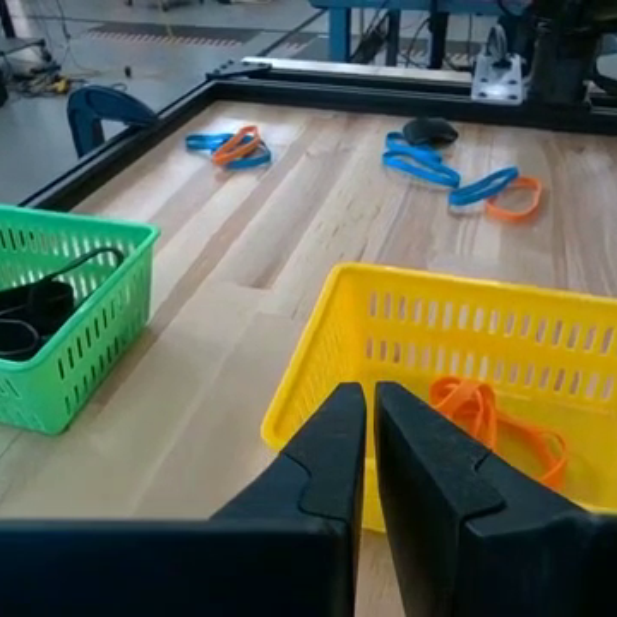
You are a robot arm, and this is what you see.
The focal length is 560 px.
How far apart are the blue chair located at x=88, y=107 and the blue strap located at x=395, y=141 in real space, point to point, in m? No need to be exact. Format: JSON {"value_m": 0.29}
